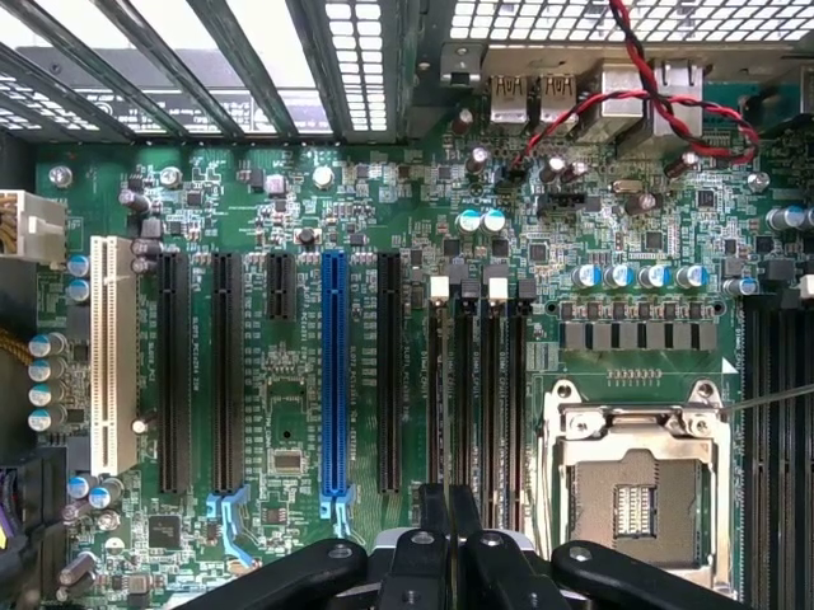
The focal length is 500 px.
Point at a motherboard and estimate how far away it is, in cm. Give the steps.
Location: (295, 336)
Edges: (42, 357), (743, 345)
Size in pixels = √((743 − 42)² + (357 − 345)²) = 701 px
Actual size ≈ 26.9 cm
Distance from the camera = focal length × actual size ÷ size in pixels = 500 × 26.9 ÷ 701 = 19.2 cm
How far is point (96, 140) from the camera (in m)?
0.187
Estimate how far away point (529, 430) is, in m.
0.193
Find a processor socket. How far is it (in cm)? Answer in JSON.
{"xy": [634, 482], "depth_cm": 19.2}
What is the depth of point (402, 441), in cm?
19.3
